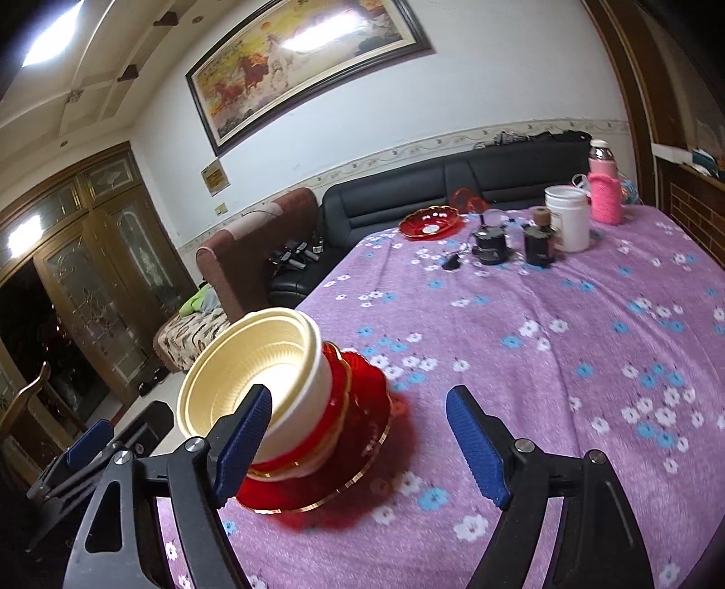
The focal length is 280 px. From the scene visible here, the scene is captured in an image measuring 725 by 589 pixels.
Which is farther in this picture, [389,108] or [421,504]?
[389,108]

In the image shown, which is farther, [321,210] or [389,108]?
[321,210]

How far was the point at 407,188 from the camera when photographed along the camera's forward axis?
4.706 feet

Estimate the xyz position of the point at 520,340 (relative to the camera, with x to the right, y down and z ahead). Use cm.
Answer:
(19.1, 3.2, 28.7)

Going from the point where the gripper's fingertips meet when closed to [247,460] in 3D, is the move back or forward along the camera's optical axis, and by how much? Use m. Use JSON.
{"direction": "back", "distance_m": 0.047}

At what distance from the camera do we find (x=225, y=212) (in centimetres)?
230.6

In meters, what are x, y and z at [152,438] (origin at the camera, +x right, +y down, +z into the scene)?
(-0.102, 0.063, 0.100)

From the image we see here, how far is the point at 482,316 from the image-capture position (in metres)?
0.35

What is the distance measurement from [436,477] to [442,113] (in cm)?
177.3

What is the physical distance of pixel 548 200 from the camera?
14.79 inches

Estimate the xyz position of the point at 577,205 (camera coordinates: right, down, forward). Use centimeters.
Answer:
(36.5, -18.0, 33.1)

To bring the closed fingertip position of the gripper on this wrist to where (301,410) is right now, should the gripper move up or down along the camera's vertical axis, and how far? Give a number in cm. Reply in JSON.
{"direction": "down", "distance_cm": 3.0}

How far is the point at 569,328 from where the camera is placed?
0.869 feet

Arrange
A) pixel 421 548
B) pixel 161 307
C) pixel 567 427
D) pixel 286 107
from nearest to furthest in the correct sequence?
pixel 421 548, pixel 567 427, pixel 286 107, pixel 161 307

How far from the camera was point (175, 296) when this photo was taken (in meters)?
2.80

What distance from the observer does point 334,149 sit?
65.50 inches

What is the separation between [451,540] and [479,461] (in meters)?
0.14

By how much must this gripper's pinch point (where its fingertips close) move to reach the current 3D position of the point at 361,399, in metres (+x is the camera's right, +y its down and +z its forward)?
(0.002, 0.040, 0.109)

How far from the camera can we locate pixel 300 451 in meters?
0.19

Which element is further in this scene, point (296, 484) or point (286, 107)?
point (286, 107)

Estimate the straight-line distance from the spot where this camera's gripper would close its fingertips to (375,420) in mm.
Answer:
112

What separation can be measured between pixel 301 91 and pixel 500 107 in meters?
1.29

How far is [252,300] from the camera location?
1.41 metres

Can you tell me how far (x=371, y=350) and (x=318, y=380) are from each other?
7.53 inches

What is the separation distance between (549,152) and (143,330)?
3772 mm

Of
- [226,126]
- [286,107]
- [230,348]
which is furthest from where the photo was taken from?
[226,126]

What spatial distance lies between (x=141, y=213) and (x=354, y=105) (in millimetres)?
2642
